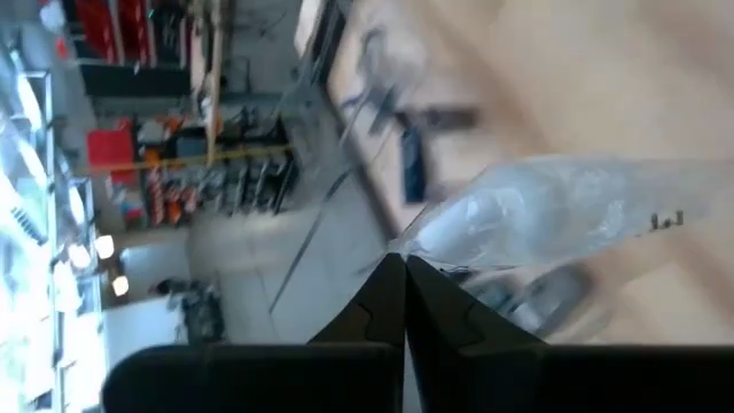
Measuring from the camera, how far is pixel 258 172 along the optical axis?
119.04 inches

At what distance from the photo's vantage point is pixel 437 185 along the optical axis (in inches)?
18.69

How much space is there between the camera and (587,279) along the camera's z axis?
32.1 cm

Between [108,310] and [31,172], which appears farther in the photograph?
[108,310]

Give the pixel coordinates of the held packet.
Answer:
(574, 212)

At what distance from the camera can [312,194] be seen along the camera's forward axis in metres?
3.080

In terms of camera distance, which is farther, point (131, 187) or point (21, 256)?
point (21, 256)

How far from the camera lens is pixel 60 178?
4.258 m

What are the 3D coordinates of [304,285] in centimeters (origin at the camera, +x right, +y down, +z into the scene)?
(-61.9, 70.9, 350.5)

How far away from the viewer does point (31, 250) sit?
13.492 ft

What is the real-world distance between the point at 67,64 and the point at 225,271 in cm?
314.7

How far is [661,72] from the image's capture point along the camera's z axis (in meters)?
0.255

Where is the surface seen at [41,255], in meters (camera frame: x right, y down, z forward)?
(-3.724, 0.514, 4.165)

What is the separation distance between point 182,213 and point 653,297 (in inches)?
142.35

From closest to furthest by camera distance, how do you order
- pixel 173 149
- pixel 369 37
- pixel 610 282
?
pixel 610 282
pixel 369 37
pixel 173 149

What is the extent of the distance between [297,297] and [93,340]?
2897 mm

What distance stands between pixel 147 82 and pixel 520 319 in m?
5.326

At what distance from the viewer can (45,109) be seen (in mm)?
4106
